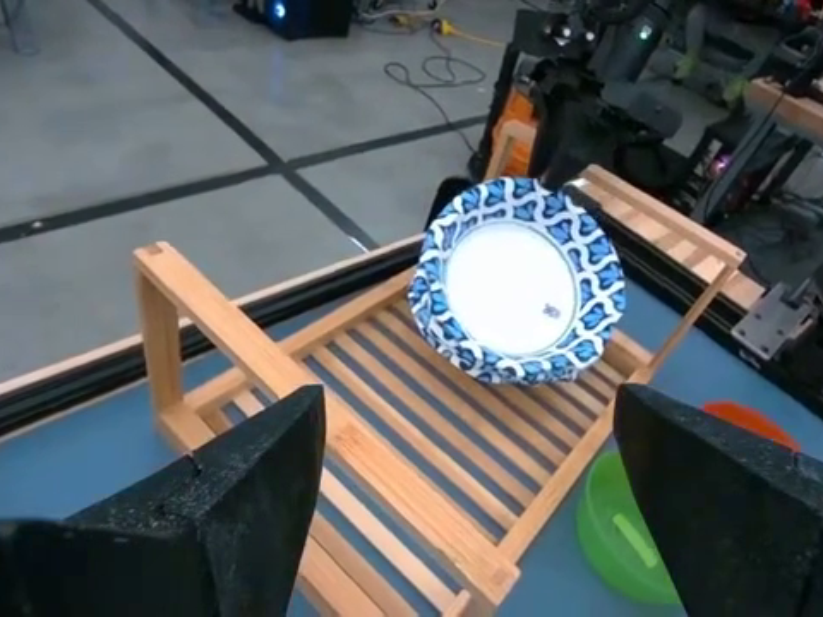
Q1. Move the jaws to point at the green bowl located at column 612, row 556: how far each way? Answer in centimeters.
A1. 12.7 cm right and 24.7 cm down, roughly.

Q2. To center the gripper on the white blue-rimmed bowl located at column 516, row 288, go left or right?
A2. Easy: right.

Q3. From the tips of the fingers, how far forward along the approach axis is the green bowl located at column 612, row 556? Answer in centimeters.
A3. 22.1 cm in the pointing direction.

Q4. gripper pushed 80 cm where it points... still short of the white blue-rimmed bowl located at column 516, row 288?
A4. No.

